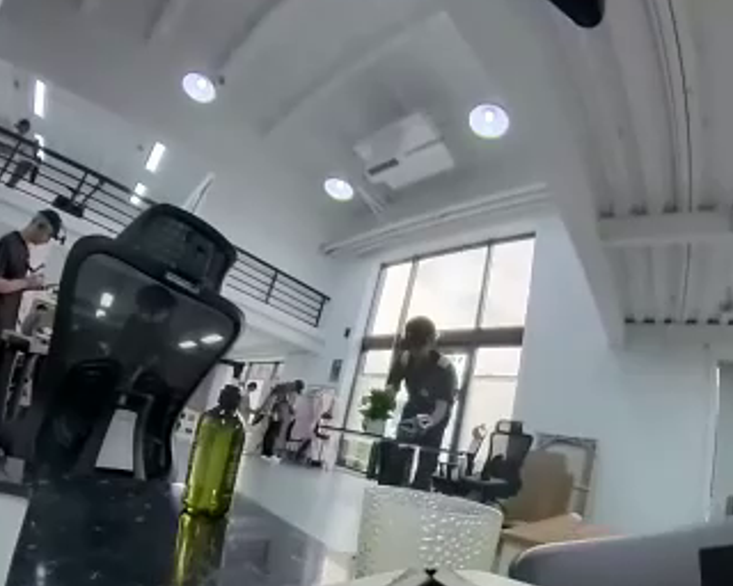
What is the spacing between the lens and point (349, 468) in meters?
4.783

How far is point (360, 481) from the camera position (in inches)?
158.73

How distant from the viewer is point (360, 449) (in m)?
4.849

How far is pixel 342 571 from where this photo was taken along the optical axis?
12.10 inches
